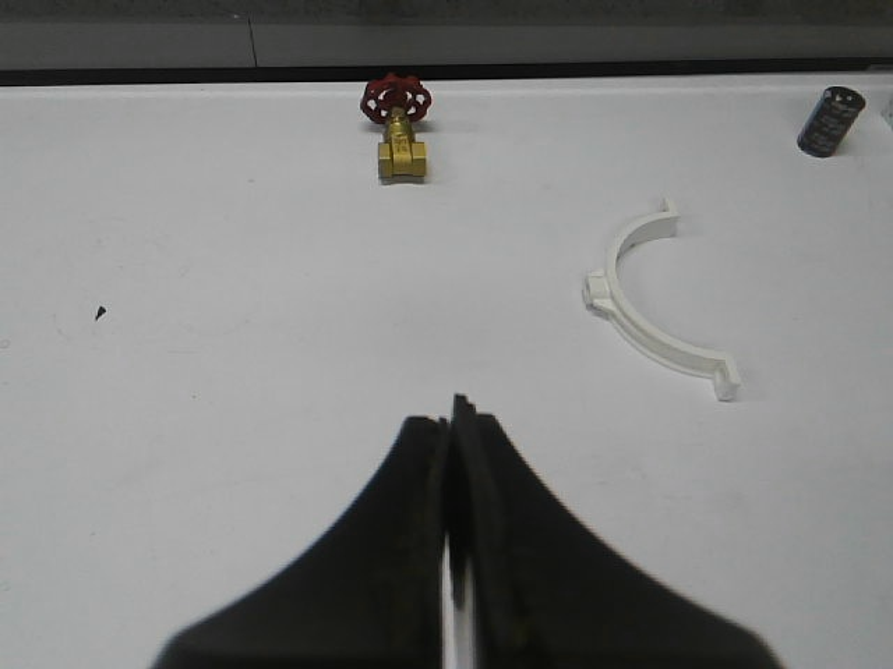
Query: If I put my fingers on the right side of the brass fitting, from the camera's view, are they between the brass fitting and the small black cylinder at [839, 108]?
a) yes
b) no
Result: a
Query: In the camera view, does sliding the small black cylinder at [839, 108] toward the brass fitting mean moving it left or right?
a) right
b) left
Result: b
